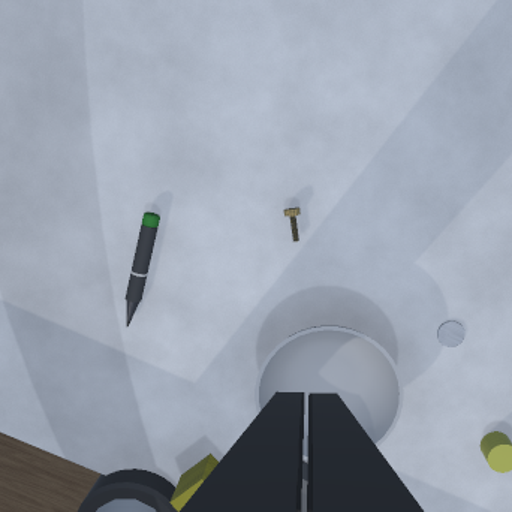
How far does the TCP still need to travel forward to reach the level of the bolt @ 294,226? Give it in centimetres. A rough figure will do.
25
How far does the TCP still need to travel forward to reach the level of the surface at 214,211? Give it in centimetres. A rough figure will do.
26
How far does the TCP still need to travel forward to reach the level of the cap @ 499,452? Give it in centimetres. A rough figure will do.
24
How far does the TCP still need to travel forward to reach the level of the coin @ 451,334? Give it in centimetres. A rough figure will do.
26
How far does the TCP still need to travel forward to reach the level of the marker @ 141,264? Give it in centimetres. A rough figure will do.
25
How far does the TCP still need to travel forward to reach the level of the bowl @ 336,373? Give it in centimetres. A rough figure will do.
26
